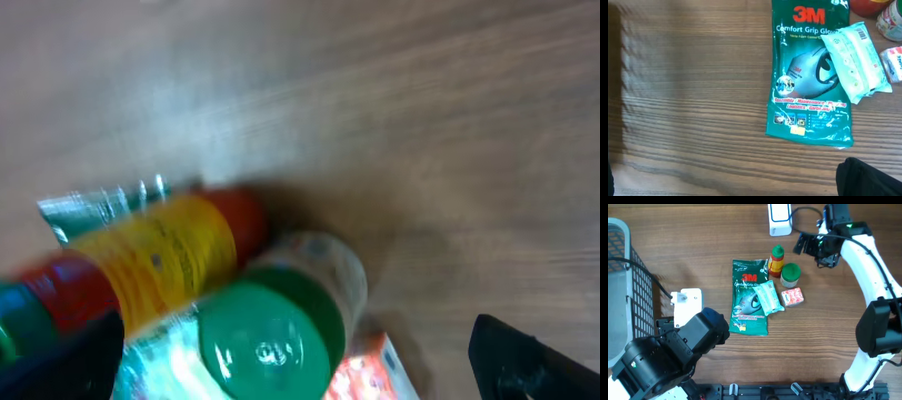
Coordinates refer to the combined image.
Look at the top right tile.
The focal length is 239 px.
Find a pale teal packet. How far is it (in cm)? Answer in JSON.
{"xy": [858, 62], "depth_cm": 37.1}
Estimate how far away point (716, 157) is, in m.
0.390
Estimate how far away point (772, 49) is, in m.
0.426
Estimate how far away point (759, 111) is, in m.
0.402
